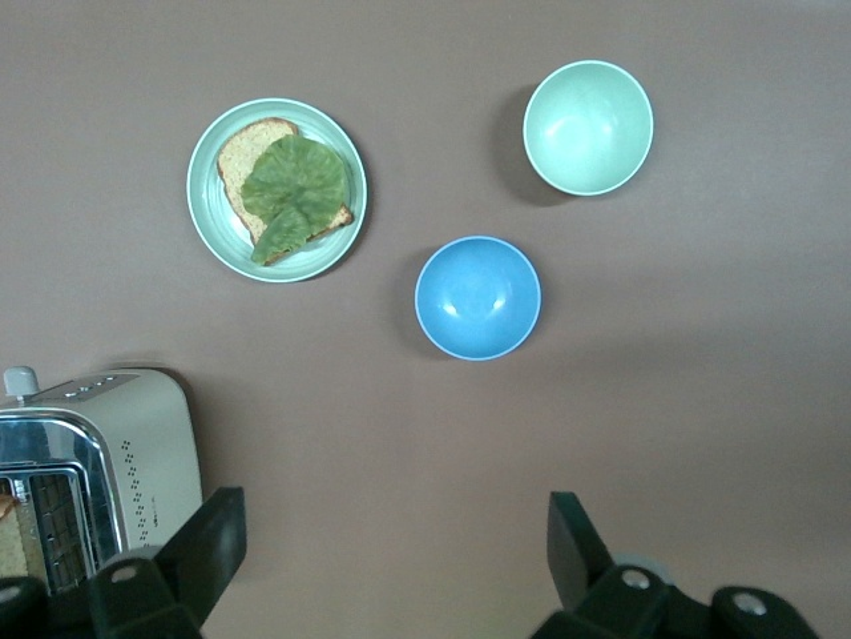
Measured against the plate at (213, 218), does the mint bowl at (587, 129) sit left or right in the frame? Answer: right
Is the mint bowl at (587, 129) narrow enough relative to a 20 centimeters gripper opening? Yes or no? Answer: yes
